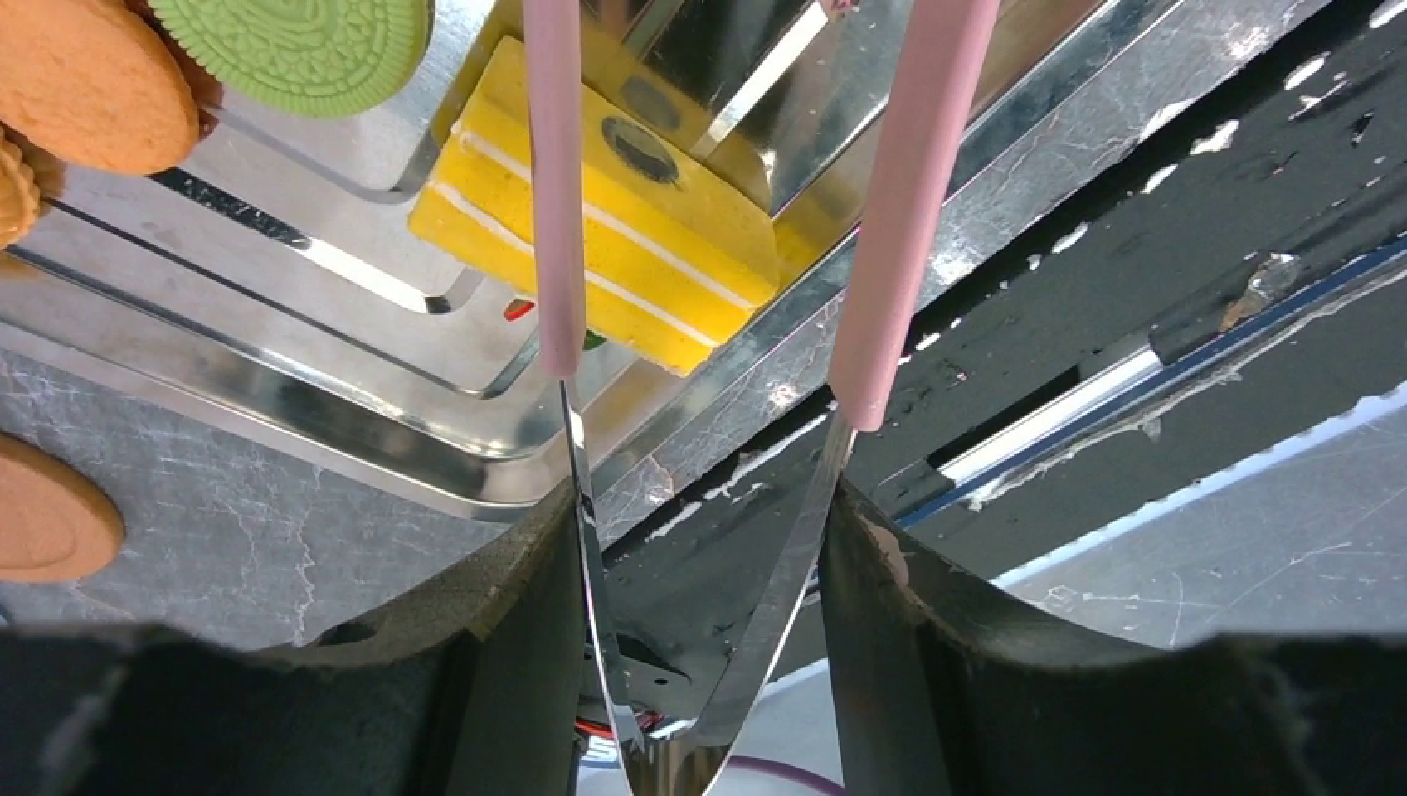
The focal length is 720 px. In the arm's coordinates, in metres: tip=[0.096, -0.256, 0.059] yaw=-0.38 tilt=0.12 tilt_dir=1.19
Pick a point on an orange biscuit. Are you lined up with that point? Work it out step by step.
Orange biscuit: at (95, 90)
Going straight down, the gripper lands at: (706, 335)
Gap right in the image ≈ -0.112 m
Gap up in the image ≈ 0.068 m
Image right, in the arm's axes = (cos(yaw), sin(yaw)) = (cos(-0.38), sin(-0.38)) = (0.929, -0.371)
Image up, in the arm's axes = (-sin(yaw), cos(yaw)) = (0.371, 0.929)
Move = gap right × image right + gap up × image up = -0.112 × (0.929, -0.371) + 0.068 × (0.371, 0.929) = (-0.079, 0.105) m
New position = tip + move = (0.096, -0.256) + (-0.079, 0.105) = (0.017, -0.151) m
Distance to move = √((-0.079)² + 0.105²) = 0.131 m
Lined up (within 0.02 m)? 0.131 ≥ 0.02, so no
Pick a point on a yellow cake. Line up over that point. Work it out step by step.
Yellow cake: at (681, 247)
Going straight down, the gripper lands at: (706, 335)
Gap right in the image ≈ -0.005 m
Gap up in the image ≈ 0.044 m
Image right, in the arm's axes = (cos(yaw), sin(yaw)) = (cos(-0.38), sin(-0.38)) = (0.929, -0.371)
Image up, in the arm's axes = (-sin(yaw), cos(yaw)) = (0.371, 0.929)
Move = gap right × image right + gap up × image up = -0.005 × (0.929, -0.371) + 0.044 × (0.371, 0.929) = (0.012, 0.043) m
New position = tip + move = (0.096, -0.256) + (0.012, 0.043) = (0.108, -0.213) m
Distance to move = √(0.012² + 0.043²) = 0.045 m
Lined up before moving (within 0.02 m)? 0.045 ≥ 0.02, so no
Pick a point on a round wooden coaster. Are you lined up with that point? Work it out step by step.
Round wooden coaster: at (60, 521)
Going straight down, the gripper lands at: (706, 335)
Gap right in the image ≈ -0.212 m
Gap up in the image ≈ -0.071 m
Image right, in the arm's axes = (cos(yaw), sin(yaw)) = (cos(-0.38), sin(-0.38)) = (0.929, -0.371)
Image up, in the arm's axes = (-sin(yaw), cos(yaw)) = (0.371, 0.929)
Move = gap right × image right + gap up × image up = -0.212 × (0.929, -0.371) + (-0.071) × (0.371, 0.929) = (-0.223, 0.013) m
New position = tip + move = (0.096, -0.256) + (-0.223, 0.013) = (-0.127, -0.243) m
Distance to move = √((-0.223)² + 0.013²) = 0.223 m
Lined up (within 0.02 m)? 0.223 ≥ 0.02, so no
